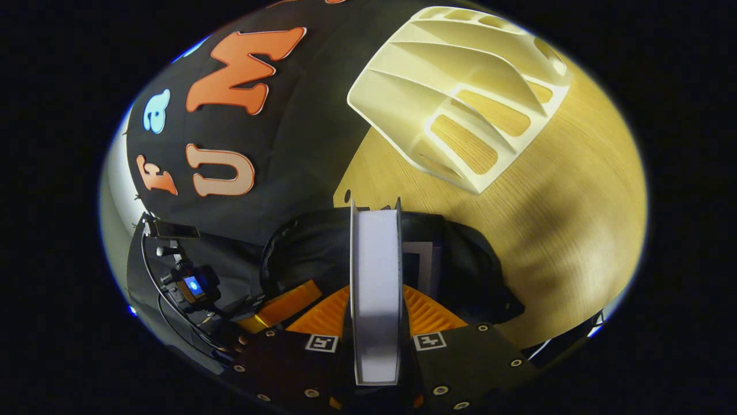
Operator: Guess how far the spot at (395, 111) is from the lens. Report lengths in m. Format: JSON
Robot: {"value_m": 0.302}
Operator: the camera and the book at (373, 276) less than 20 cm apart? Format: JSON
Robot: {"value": true}
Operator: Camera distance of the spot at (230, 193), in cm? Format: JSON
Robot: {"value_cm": 61.1}
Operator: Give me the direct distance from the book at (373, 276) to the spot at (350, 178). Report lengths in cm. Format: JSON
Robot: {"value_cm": 59.3}
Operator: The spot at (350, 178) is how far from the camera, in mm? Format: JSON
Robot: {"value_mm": 672}
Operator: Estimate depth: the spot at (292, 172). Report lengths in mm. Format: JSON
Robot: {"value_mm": 648}
